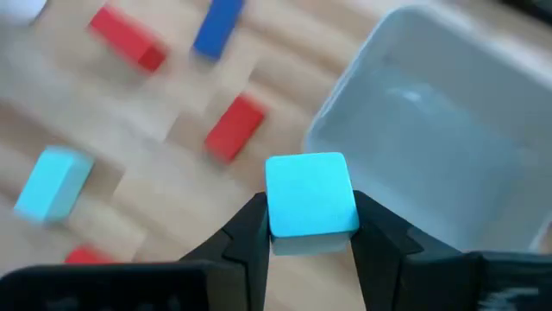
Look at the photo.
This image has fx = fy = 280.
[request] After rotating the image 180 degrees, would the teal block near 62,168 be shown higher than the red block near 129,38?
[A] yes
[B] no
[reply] A
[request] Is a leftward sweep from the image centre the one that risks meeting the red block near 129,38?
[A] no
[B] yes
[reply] B
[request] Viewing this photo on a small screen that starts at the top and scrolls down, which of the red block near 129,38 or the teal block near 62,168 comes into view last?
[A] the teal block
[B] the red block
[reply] A
